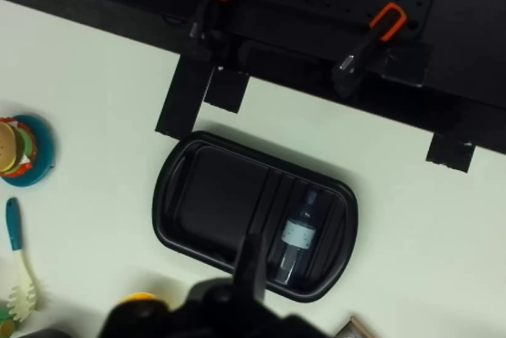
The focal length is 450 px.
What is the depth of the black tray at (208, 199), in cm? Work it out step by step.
True size: about 25.8 cm
Opposite edges: (157, 179), (351, 253)
Size in the image = sqrt((351 - 157)^2 + (253 - 179)^2) = 208 px
Distance = focal length * true size / size in the image = 450 * 25.8 / 208 = 55.8 cm
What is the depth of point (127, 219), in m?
0.61
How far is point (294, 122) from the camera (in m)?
0.57
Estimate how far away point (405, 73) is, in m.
0.53
